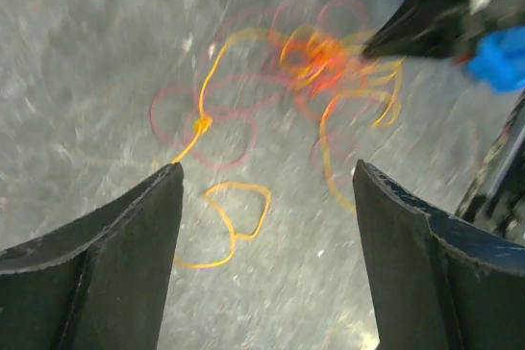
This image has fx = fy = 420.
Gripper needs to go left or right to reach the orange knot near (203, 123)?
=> left
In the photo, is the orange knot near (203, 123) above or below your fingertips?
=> above
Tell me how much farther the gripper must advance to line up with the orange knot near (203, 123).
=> around 16.7 centimeters
